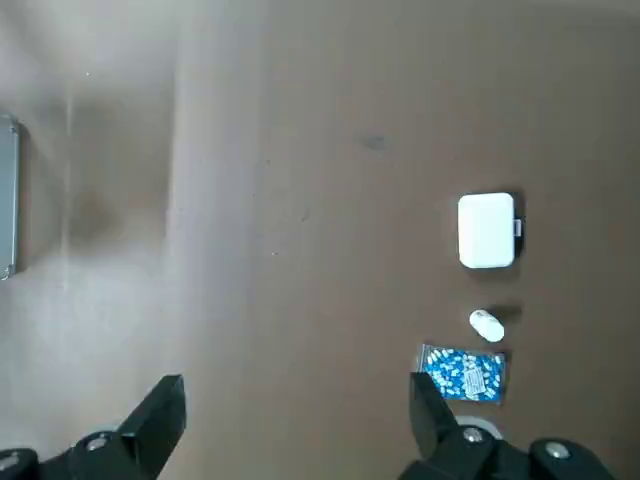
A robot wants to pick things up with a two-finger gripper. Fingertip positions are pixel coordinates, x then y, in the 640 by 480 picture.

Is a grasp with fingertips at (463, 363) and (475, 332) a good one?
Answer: No

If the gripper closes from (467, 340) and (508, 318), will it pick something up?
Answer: Yes

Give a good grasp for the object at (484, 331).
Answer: [[473, 337], [497, 312]]

